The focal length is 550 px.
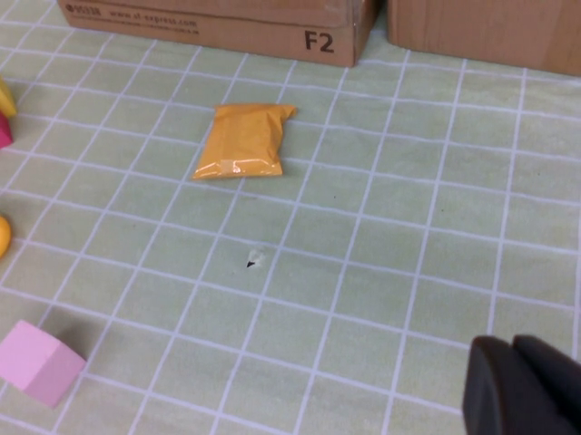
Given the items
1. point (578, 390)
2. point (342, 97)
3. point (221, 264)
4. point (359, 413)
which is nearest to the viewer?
point (578, 390)

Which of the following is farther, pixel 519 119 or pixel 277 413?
pixel 519 119

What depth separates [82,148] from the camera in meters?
0.473

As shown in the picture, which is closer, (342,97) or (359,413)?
(359,413)

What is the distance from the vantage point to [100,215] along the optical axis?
431 mm

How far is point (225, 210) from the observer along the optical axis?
1.377ft

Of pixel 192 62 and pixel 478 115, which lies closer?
pixel 478 115

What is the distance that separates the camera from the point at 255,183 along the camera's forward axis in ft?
1.412

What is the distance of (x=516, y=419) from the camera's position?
0.083 metres

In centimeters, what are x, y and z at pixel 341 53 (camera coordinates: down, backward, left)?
(-15.2, -47.6, -4.6)

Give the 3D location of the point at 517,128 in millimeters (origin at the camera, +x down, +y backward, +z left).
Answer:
(-79, -430, -178)

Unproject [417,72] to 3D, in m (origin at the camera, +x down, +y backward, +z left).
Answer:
(-0.135, -0.476, -0.110)

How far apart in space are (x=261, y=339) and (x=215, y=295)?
0.047 m

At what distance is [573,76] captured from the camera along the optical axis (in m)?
0.452

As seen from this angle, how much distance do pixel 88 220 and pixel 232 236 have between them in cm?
11.7

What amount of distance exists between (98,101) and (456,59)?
31.9 cm

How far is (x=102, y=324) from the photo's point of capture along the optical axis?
1.244ft

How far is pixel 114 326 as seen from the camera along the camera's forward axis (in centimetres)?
37.8

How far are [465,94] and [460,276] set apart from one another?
0.170m

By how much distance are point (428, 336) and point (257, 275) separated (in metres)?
0.121

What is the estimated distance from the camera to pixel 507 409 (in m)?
0.087

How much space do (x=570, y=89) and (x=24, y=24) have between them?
1.743 ft

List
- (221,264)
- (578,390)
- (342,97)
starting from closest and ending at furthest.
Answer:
(578,390) < (221,264) < (342,97)
